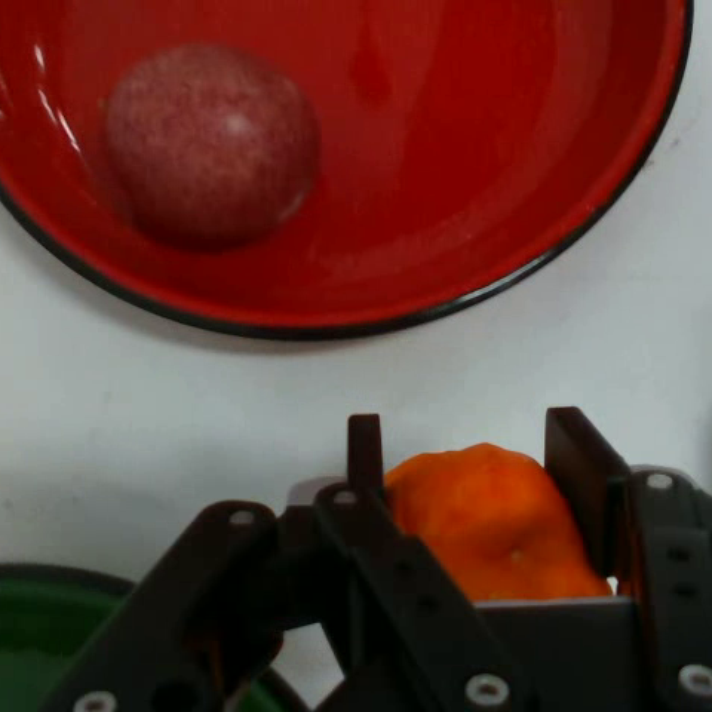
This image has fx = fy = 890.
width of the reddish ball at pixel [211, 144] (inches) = 2.5
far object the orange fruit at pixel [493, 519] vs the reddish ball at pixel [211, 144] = reddish ball
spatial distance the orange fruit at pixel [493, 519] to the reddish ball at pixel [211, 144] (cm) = 13.5
